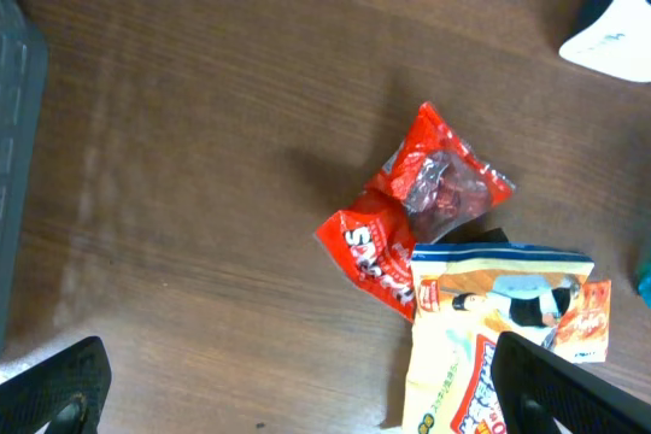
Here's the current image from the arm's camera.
Q1. Looking at this frame, should the TCP go left to align with the red snack bag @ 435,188?
A1. No

Q2. Does the TCP fall short of the red snack bag after 50 centimetres along its heading?
A2. No

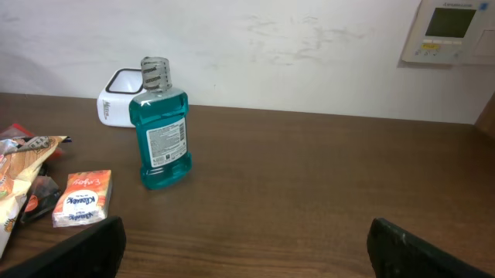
Q3. Looking at this frame, should the TCP go left to align with the bottle?
A3. Yes

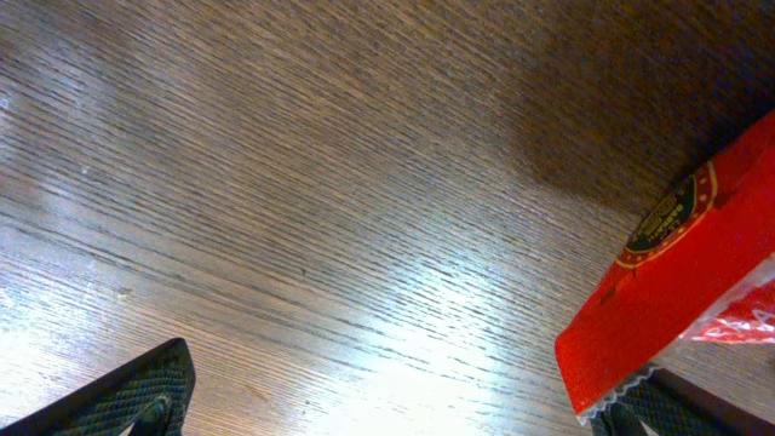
Q4. Looking at this frame, should the TCP go left to align with the red snack bag @ 687,285?
A4. No

